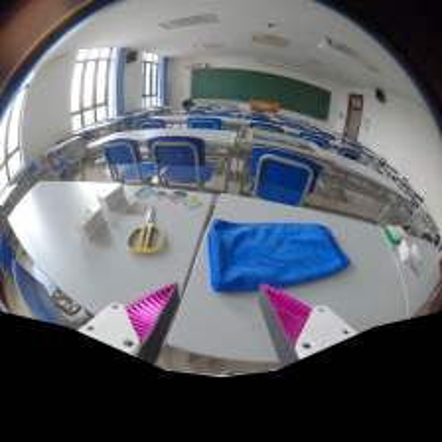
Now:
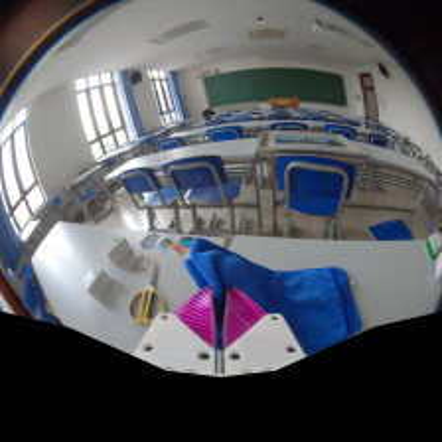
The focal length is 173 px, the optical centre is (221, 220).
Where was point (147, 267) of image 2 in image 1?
[143, 210]
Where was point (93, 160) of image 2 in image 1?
[71, 132]
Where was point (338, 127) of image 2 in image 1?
[312, 136]
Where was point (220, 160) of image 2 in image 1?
[202, 143]
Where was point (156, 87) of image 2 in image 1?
[146, 70]
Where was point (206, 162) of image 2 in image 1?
[189, 143]
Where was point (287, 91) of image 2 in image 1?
[270, 96]
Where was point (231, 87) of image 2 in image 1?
[217, 83]
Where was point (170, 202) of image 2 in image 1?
[145, 177]
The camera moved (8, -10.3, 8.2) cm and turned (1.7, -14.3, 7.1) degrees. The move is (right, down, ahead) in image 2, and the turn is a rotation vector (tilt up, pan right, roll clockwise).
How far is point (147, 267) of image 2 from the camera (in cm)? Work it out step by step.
In image 1: (143, 210)
Lens distortion: too large to triangulate
Estimated depth ~ 36.7 cm
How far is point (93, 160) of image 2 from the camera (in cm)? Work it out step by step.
In image 1: (71, 132)
Lens distortion: too large to triangulate
Estimated depth ~ 296.0 cm
